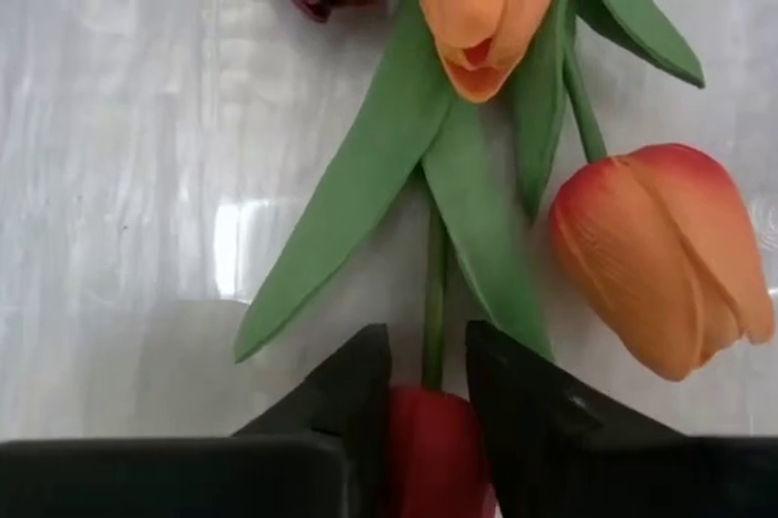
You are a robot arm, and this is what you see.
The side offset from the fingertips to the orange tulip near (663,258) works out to 1.7 in to the right.
